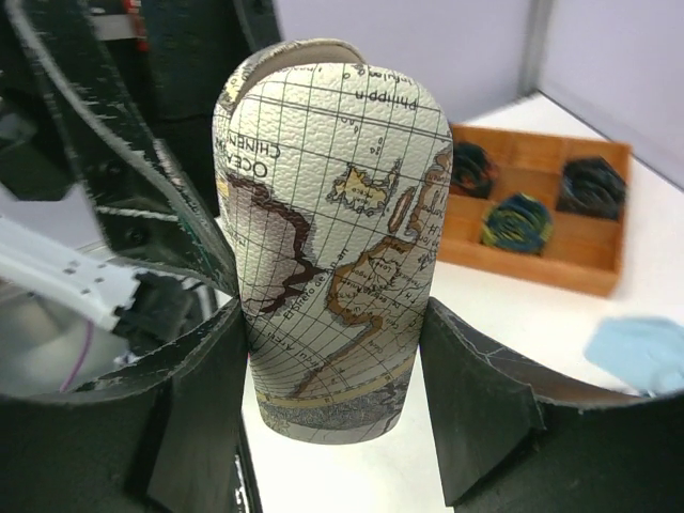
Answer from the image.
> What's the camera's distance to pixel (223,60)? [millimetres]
188 mm, roughly.
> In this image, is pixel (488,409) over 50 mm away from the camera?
Yes.
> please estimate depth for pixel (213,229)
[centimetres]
13.9 cm, roughly.
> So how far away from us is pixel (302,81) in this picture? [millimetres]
Around 93 mm.
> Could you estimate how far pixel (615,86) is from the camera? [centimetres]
Estimated at 67.3 cm.
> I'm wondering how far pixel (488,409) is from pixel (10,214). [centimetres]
Roughly 83.4 cm.
